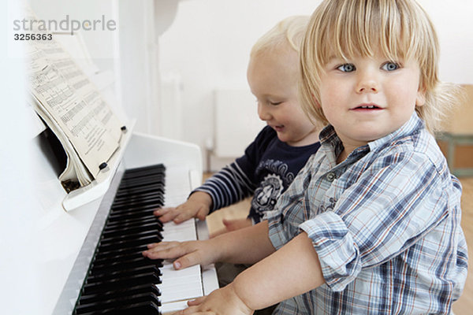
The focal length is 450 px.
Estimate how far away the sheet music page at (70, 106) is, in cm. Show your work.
Edges: (29, 40), (110, 158)
Real size ≈ 28.0 cm
Size in pixels = √((110 − 29)² + (158 − 40)²) = 143 px
Distance from the camera = focal length × real size ÷ size in pixels = 450 × 28.0 ÷ 143 = 88.1 cm
